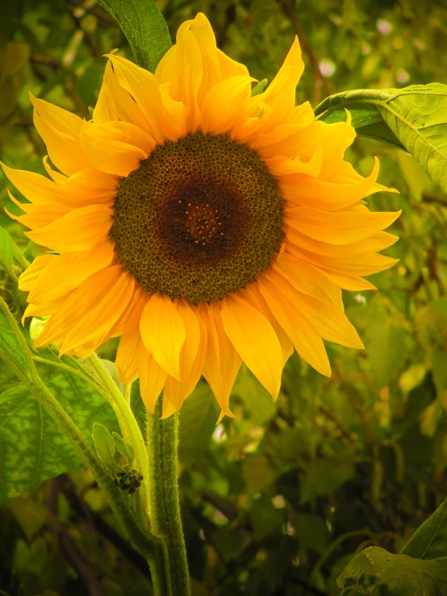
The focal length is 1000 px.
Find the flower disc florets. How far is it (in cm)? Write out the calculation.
Position in the image: (198, 219)
Opposite edges: (122, 263), (272, 176)
Span in pixels = sqrt((272 - 122)**2 + (263 - 176)**2) = 173 px
Physical span ~ 10.3 cm
Distance = focal length * physical span / span in pixels = 1000 * 10.3 / 173 = 59.5 cm
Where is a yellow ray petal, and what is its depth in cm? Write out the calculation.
Position in the image: (338, 224)
Opposite edges: (285, 222), (390, 225)
Span in pixels = sqrt((390 - 285)**2 + (225 - 222)**2) = 105 px
Physical span ~ 5.9 cm
Distance = focal length * physical span / span in pixels = 1000 * 5.9 / 105 = 56.2 cm
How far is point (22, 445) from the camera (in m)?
0.665
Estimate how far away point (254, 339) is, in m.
0.577
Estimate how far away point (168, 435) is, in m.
0.567
